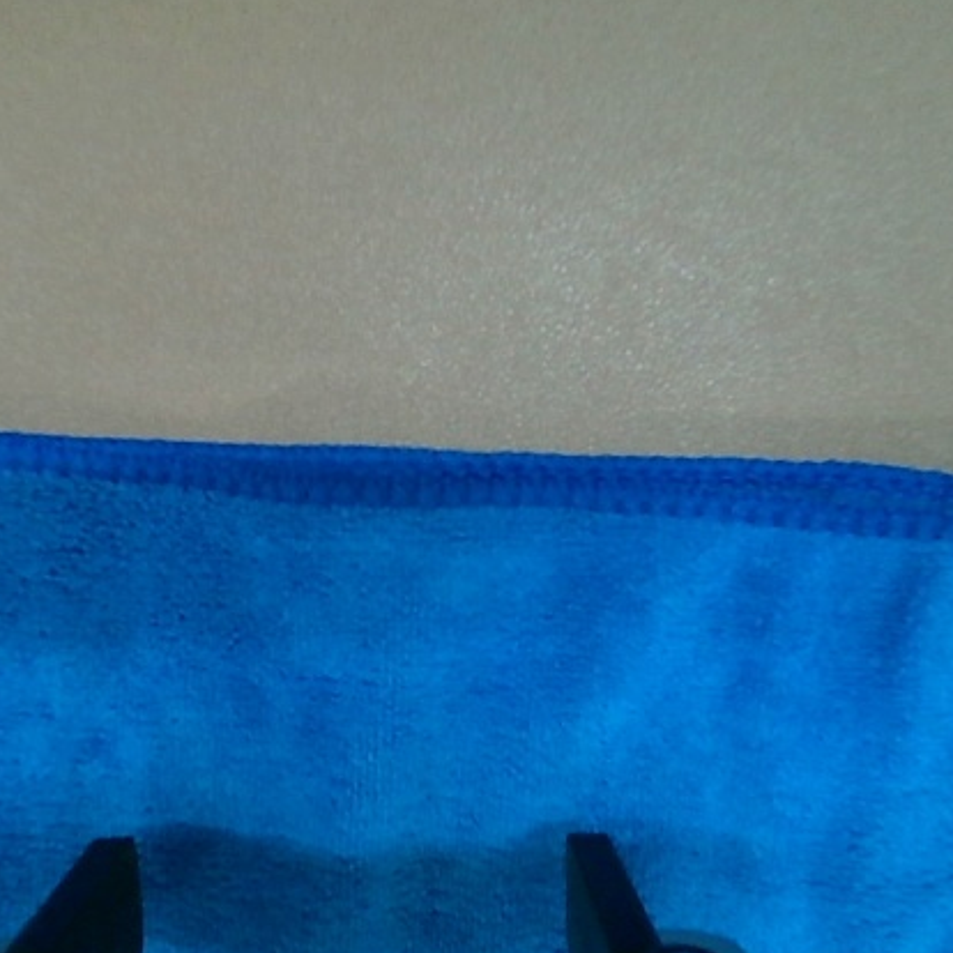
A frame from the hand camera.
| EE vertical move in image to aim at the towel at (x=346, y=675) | up |
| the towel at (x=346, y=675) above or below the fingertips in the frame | above |
